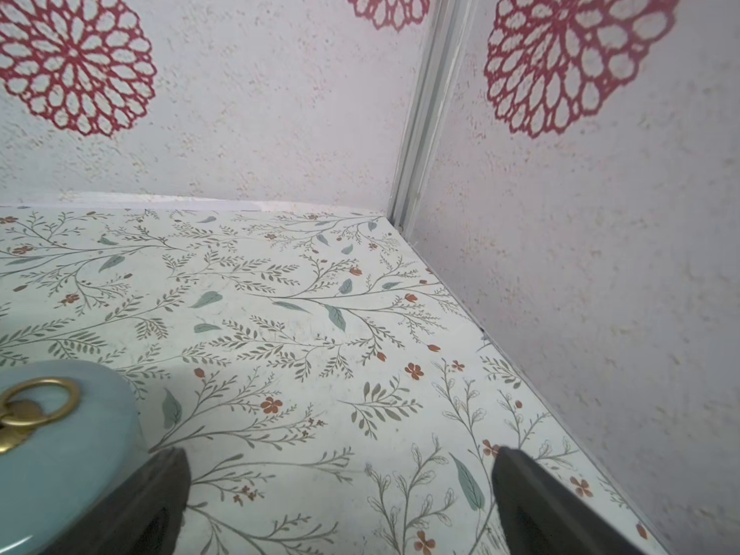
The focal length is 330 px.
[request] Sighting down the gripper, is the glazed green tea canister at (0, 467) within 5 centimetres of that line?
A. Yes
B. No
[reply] B
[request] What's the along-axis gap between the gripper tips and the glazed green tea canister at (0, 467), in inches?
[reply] 0.3 inches.
